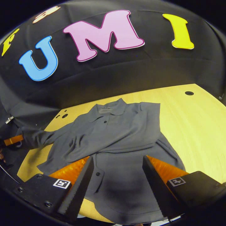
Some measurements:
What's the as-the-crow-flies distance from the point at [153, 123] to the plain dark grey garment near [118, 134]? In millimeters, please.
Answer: 133 millimeters.
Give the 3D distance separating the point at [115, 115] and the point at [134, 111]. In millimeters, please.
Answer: 93 millimeters.
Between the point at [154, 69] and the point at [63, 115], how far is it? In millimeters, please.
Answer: 714 millimeters.
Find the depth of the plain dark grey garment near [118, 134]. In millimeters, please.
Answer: 347 millimeters.
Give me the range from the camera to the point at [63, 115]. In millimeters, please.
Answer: 699 millimeters.
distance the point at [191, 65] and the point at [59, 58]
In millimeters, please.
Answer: 774 millimeters.
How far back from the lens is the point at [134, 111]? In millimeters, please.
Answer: 453 millimeters.
